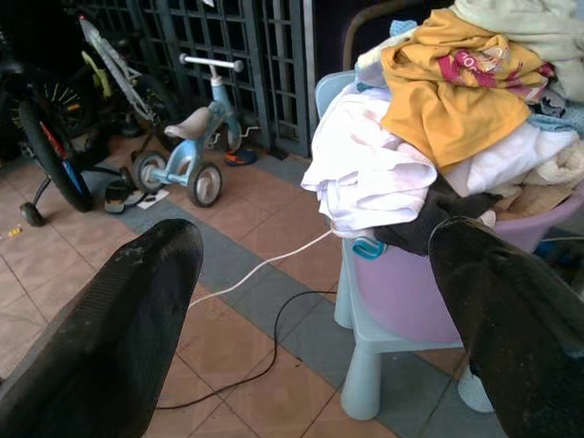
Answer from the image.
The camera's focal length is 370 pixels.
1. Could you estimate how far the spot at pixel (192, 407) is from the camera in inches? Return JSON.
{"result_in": 35.2}
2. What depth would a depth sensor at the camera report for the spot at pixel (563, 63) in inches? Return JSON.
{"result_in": 16.2}
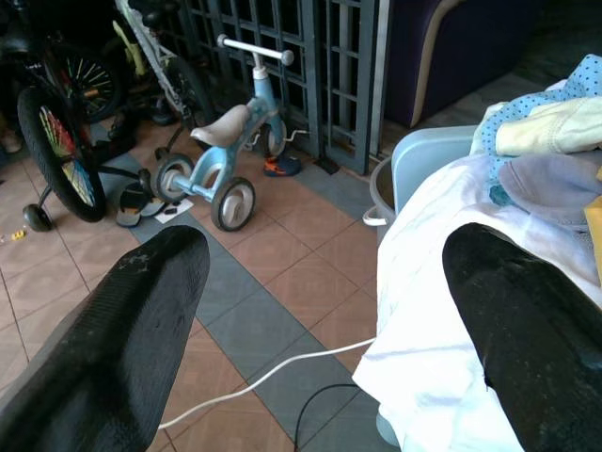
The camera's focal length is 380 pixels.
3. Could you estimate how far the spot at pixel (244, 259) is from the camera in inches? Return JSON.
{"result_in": 45.5}
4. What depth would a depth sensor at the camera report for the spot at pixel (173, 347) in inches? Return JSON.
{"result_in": 3.1}
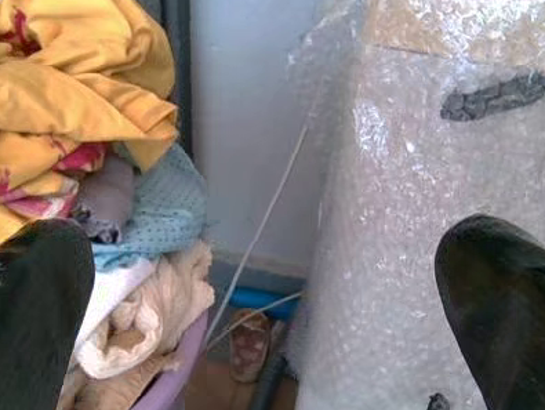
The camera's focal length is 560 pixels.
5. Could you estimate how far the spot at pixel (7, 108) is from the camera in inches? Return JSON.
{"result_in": 12.1}
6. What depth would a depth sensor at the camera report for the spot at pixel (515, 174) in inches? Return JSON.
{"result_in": 13.5}
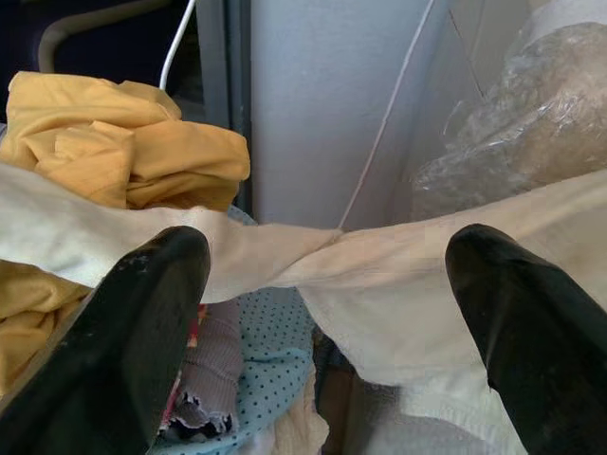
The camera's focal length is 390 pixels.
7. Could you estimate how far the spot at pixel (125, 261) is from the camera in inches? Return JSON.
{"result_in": 3.0}
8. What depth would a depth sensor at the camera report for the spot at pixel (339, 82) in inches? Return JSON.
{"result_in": 30.0}
